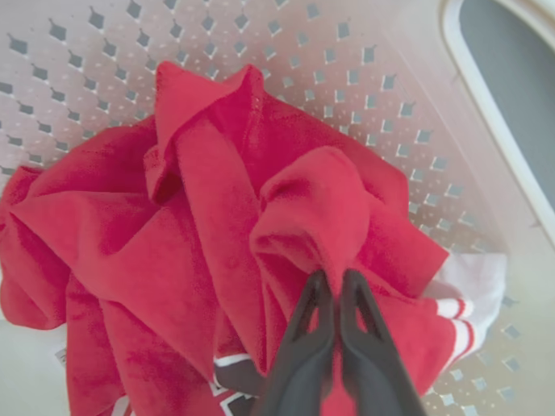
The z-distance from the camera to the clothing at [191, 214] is 14.0 cm.
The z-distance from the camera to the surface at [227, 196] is 12.9 cm.
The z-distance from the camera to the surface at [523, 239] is 12.0 cm.
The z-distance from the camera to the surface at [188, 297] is 13.5 cm.
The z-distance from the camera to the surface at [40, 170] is 20.0 cm.
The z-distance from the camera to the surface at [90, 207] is 15.3 cm.
